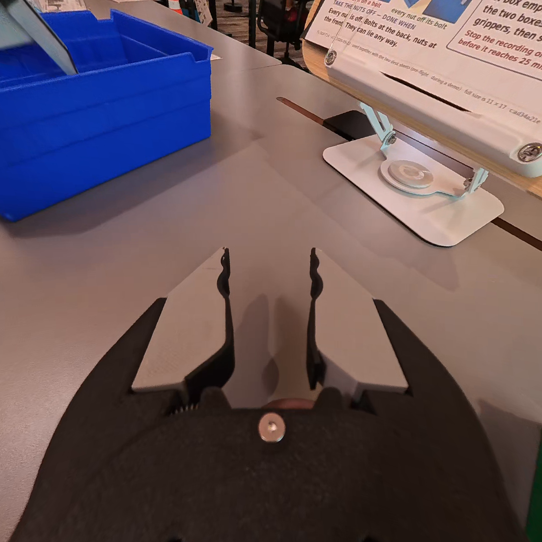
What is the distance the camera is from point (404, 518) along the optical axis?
38 mm

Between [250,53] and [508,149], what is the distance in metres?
0.720

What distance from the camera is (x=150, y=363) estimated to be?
0.067m

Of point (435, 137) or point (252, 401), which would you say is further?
point (435, 137)

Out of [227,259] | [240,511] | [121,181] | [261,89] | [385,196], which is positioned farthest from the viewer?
[261,89]

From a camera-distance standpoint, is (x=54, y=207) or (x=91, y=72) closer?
(x=91, y=72)

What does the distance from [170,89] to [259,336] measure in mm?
292

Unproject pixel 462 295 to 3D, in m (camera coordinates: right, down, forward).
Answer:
(0.191, 0.024, 0.227)

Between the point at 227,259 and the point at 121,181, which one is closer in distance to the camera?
the point at 227,259

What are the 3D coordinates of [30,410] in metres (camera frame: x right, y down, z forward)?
(-0.154, 0.089, 0.146)

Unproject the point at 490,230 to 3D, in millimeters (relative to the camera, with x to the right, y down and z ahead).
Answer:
(277, -51, 287)

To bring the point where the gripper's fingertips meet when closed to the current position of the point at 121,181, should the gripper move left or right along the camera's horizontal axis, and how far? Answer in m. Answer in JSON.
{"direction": "left", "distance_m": 0.182}

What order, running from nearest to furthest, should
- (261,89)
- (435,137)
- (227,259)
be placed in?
1. (227,259)
2. (435,137)
3. (261,89)

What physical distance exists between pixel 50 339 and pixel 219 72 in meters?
0.611

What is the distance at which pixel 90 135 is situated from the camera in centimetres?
23.0

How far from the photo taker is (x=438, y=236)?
266mm

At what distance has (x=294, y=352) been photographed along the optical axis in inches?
7.12

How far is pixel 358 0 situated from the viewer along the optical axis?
0.218 meters

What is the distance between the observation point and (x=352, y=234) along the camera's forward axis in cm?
26.1

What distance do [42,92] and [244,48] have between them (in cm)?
66.8

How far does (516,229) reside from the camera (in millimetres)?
292

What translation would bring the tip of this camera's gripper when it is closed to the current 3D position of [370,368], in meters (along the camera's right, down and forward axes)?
(0.029, 0.043, -0.087)

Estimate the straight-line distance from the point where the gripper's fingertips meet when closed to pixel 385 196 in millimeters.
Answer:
229

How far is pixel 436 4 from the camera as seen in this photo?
184mm

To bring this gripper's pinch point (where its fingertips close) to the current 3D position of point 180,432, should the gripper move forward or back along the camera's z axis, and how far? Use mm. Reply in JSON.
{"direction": "back", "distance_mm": 104}

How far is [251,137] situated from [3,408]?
39.8 cm

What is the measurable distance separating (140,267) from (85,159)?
0.139 meters
